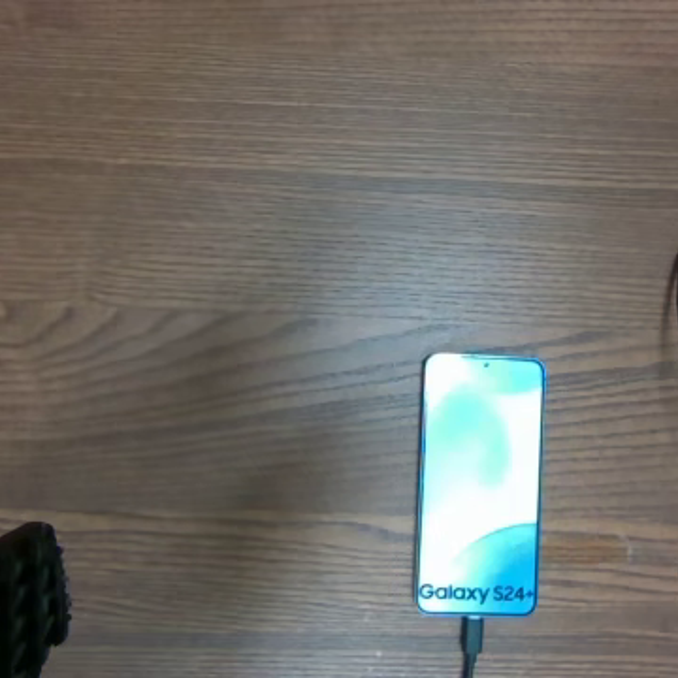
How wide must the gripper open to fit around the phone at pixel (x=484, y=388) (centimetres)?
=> 7.3
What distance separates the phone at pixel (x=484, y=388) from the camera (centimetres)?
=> 37.5
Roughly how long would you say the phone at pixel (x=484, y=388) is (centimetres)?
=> 15.7
